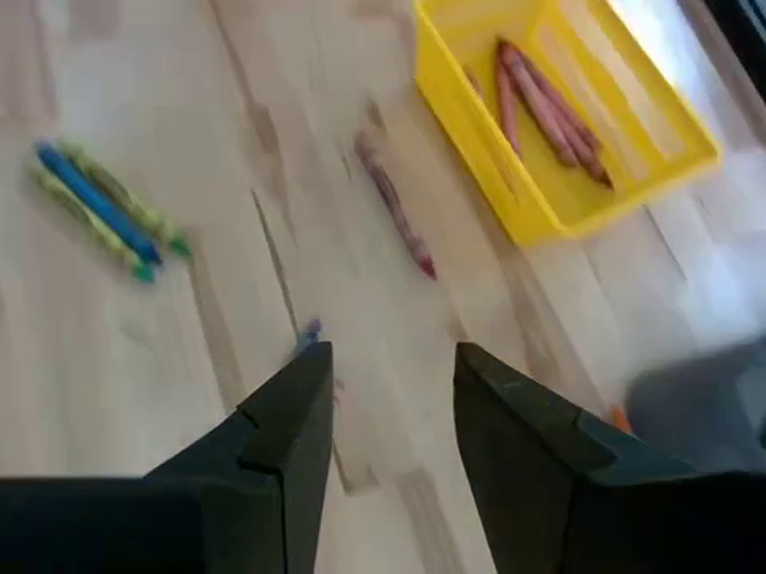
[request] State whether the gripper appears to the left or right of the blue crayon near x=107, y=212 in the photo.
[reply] Right
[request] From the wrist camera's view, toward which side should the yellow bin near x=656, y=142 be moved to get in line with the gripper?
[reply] Left
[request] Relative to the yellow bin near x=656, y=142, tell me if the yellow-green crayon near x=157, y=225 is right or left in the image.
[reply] Left
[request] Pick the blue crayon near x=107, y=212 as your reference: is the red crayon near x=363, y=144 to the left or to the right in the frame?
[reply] Right
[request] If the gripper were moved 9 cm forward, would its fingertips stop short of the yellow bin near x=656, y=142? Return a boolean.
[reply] True
